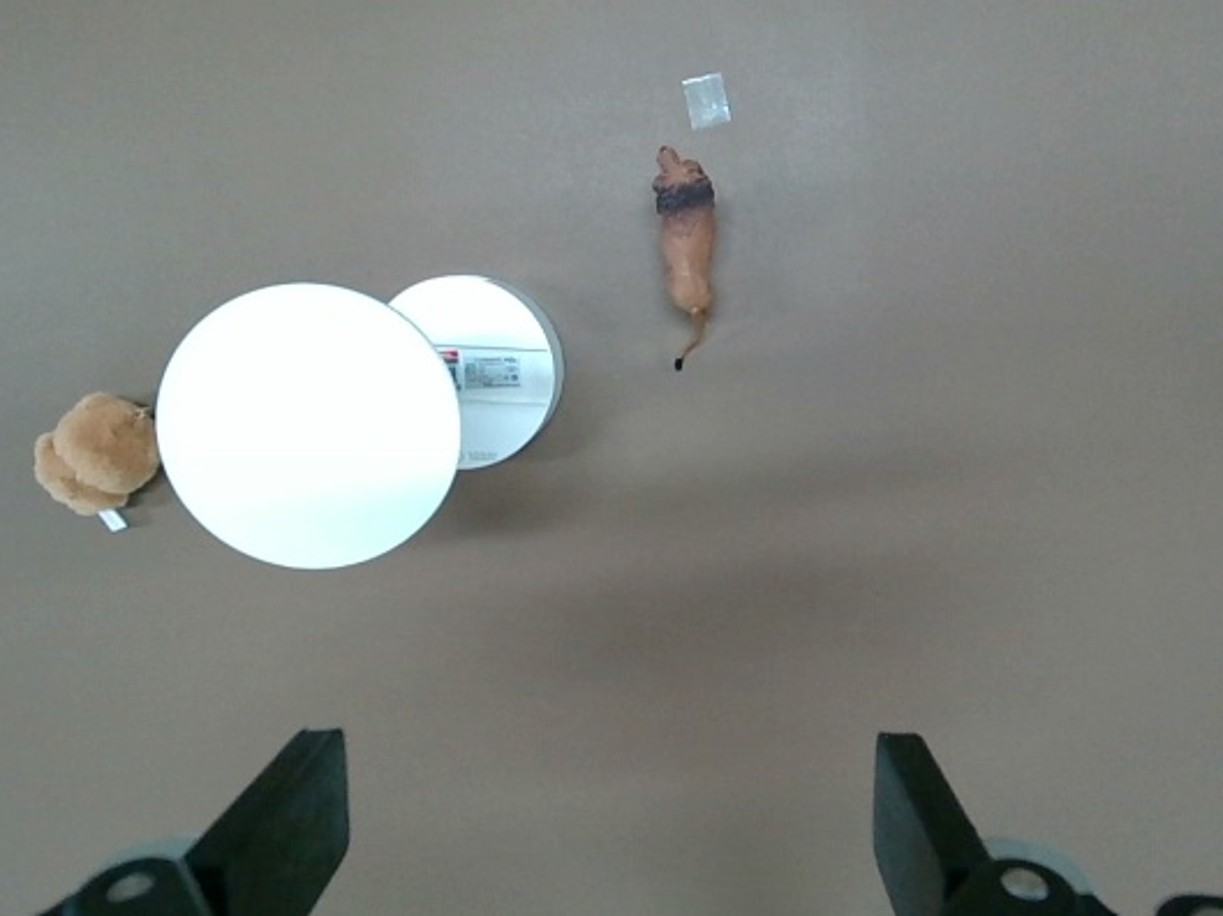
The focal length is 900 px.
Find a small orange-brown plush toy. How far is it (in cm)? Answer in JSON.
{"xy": [100, 452], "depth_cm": 54.4}
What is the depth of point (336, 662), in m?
0.606
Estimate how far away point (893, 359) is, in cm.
56.7
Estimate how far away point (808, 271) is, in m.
0.561
